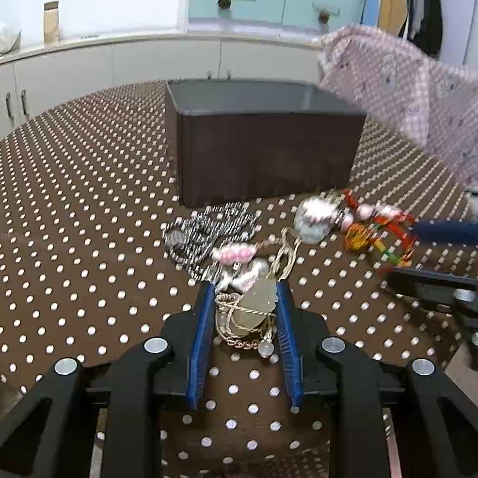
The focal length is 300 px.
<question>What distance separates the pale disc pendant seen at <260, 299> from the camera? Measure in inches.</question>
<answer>I'd say 4.9 inches.</answer>
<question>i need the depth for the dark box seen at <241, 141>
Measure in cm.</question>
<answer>18.4 centimetres.</answer>
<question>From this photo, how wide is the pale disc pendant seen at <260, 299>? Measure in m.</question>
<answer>About 0.013 metres, judging by the image.</answer>
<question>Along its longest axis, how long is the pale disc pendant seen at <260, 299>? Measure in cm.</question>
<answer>About 2.9 centimetres.</answer>
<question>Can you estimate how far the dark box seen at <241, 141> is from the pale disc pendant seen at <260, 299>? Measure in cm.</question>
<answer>Straight line: 10.1 centimetres.</answer>
